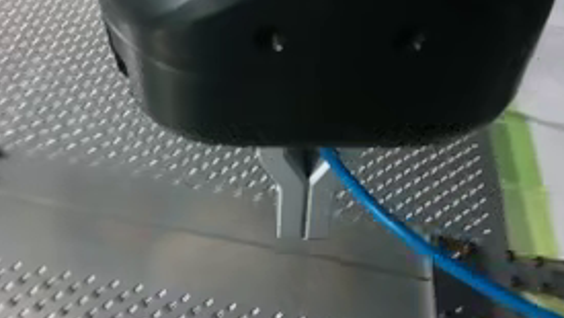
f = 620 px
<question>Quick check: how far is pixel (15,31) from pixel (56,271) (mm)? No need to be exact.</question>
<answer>318 millimetres</answer>
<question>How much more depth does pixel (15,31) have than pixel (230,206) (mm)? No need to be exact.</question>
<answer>104 millimetres</answer>
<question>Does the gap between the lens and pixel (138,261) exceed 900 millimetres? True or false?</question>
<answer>false</answer>
